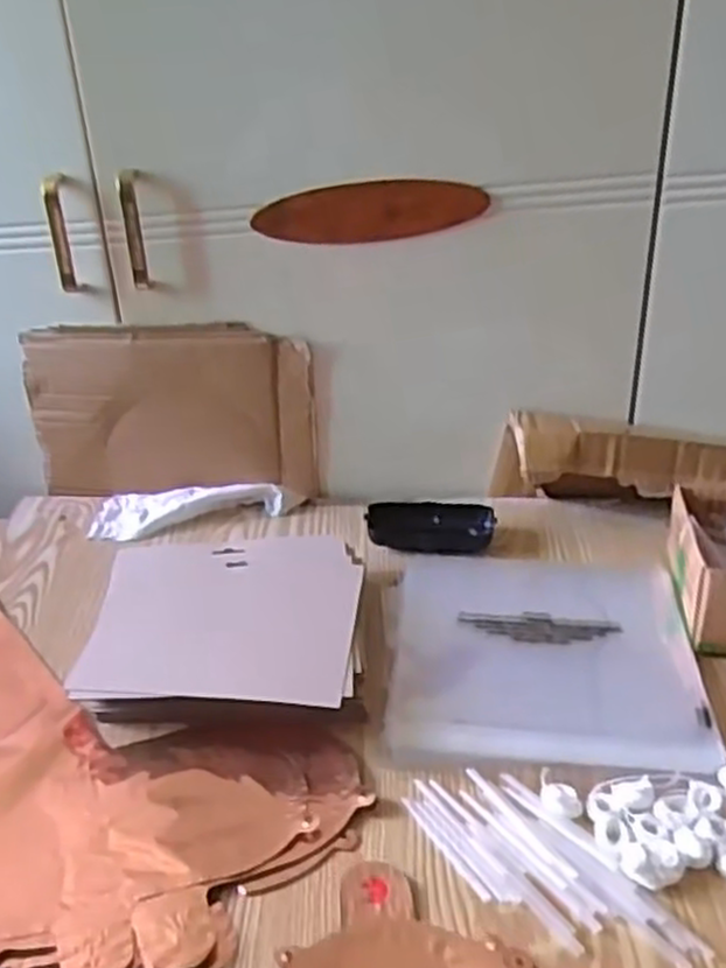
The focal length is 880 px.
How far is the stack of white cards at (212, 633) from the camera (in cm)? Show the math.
Endpoints: (97, 614), (355, 622)
Physical span ≈ 19.4 cm
Span in the image = √((355 - 97)² + (622 - 614)²) = 258 px
Distance from the camera = focal length · physical span / span in the image = 880 · 19.4 / 258 = 66.2 cm
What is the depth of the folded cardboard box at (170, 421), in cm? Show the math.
Endpoints: (28, 406), (316, 406)
Physical span ≈ 27.4 cm
Span in the image = 316 - 28 = 288 px
Distance from the camera = focal length · physical span / span in the image = 880 · 27.4 / 288 = 83.7 cm
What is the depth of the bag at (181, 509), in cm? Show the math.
Endpoints: (92, 522), (304, 497)
Physical span ≈ 20.4 cm
Span in the image = √((304 - 92)² + (522 - 497)²) = 213 px
Distance from the camera = focal length · physical span / span in the image = 880 · 20.4 / 213 = 84.3 cm
